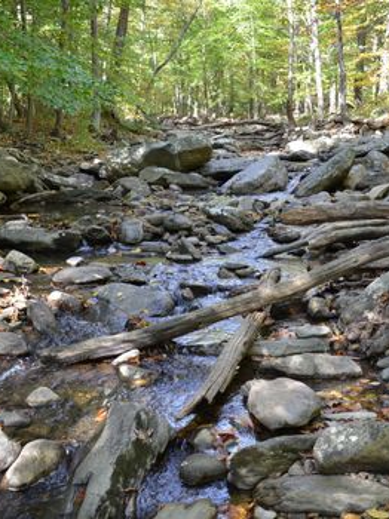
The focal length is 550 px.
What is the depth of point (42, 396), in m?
5.332
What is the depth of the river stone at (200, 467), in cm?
406.6
